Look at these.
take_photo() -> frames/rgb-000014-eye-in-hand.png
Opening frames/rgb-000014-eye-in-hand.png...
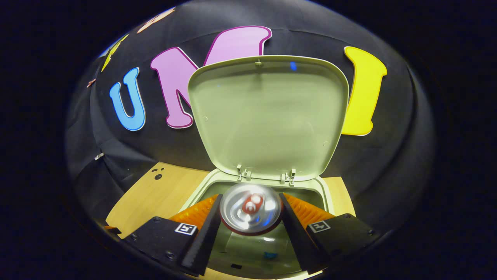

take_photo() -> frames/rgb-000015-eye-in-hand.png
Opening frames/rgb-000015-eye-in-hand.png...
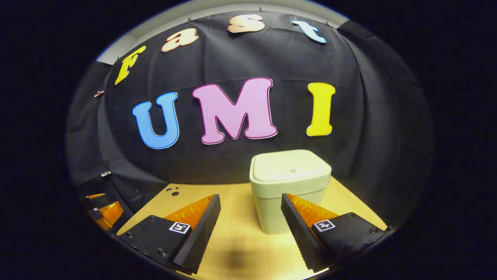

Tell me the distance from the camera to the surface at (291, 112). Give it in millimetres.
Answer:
512 millimetres
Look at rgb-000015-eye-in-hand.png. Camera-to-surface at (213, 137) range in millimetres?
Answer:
550 millimetres
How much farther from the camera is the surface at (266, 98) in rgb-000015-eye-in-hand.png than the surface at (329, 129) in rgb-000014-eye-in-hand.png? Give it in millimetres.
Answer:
356 millimetres
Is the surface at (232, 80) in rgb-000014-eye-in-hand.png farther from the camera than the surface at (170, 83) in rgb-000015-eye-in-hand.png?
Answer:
no
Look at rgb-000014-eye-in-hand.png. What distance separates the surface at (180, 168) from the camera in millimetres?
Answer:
656 millimetres
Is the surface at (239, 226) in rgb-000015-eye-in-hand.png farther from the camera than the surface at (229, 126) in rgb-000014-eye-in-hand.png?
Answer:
yes
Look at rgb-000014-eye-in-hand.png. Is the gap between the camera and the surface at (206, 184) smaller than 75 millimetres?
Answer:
no
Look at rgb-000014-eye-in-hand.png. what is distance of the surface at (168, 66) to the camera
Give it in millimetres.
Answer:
218 millimetres
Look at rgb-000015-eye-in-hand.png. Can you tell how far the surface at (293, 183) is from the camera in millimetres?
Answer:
229 millimetres
